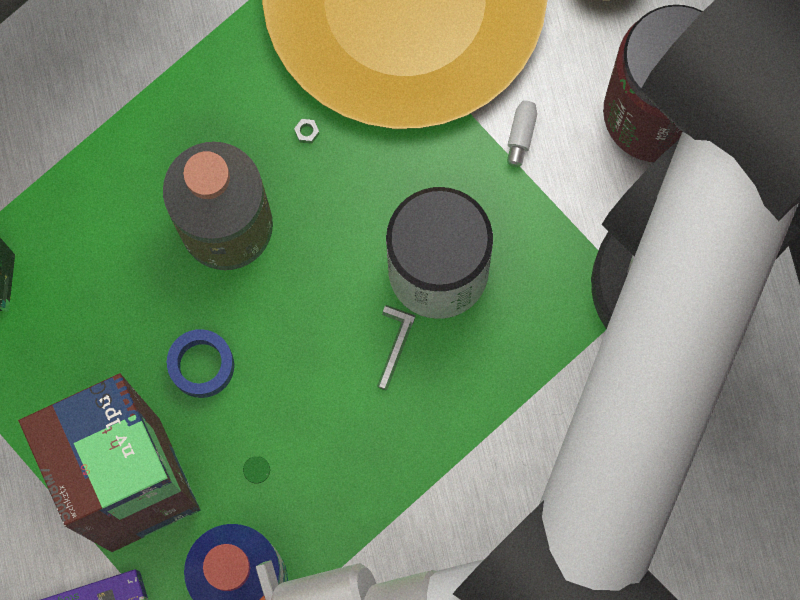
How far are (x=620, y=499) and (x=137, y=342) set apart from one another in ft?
1.822

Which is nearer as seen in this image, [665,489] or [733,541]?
[665,489]

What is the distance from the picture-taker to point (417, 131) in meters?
1.615

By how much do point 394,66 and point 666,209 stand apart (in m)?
0.560

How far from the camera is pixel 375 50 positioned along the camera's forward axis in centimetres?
162.3

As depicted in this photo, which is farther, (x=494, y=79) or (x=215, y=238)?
(x=494, y=79)

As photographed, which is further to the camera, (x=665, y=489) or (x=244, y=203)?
(x=244, y=203)

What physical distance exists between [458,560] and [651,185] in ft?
1.112

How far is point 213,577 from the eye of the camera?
1.414m

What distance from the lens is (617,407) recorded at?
111.8 cm

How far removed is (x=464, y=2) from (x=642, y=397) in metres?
0.592

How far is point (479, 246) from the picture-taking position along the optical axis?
1.484 metres

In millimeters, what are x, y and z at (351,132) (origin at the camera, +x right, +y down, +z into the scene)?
(-36, -125, 1615)

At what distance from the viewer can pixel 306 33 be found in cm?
161.9

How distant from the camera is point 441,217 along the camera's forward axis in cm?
148.9

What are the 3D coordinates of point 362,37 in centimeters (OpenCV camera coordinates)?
(-2.8, -19.8, 162.5)

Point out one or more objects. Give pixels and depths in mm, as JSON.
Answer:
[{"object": "coin", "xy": [256, 469], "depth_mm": 1565}, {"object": "can", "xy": [439, 252], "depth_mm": 1484}]

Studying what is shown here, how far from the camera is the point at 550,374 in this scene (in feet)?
5.177
